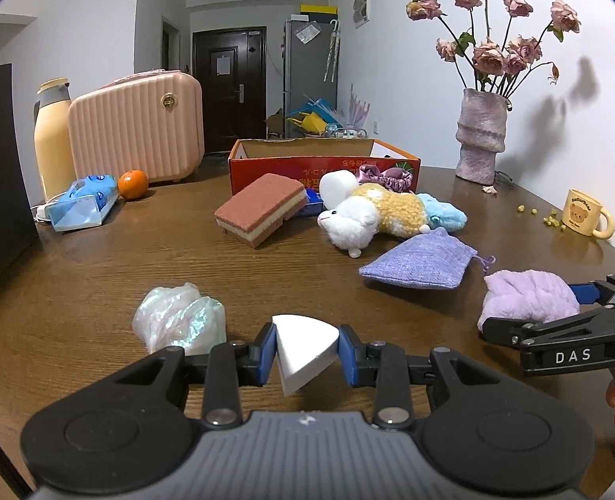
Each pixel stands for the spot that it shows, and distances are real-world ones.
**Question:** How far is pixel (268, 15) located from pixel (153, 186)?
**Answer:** 467.2 cm

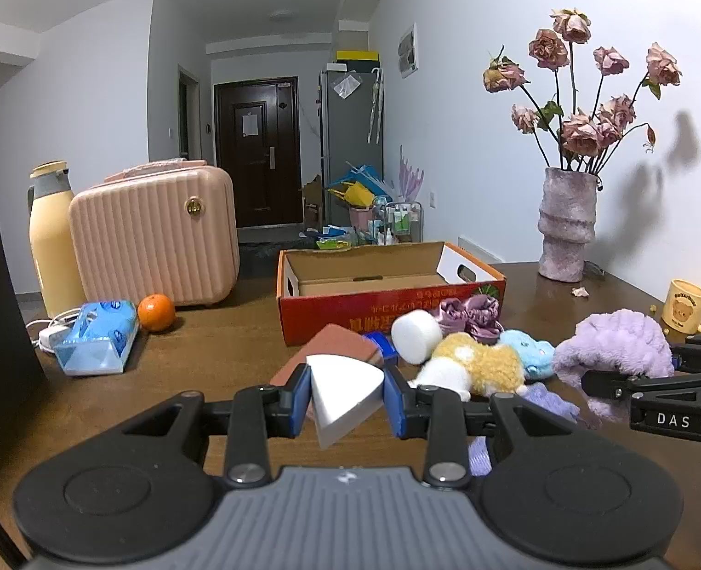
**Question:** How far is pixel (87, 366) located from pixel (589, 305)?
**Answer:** 83.4 cm

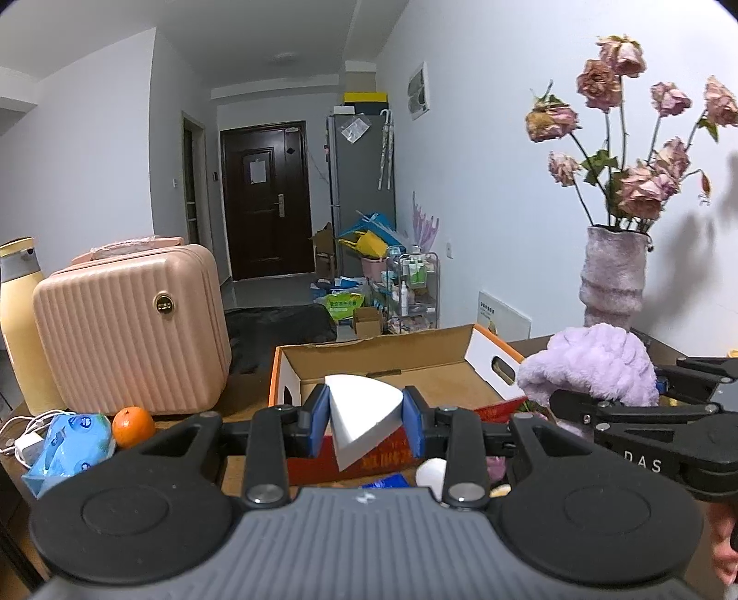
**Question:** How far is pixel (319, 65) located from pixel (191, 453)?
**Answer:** 444.0 cm

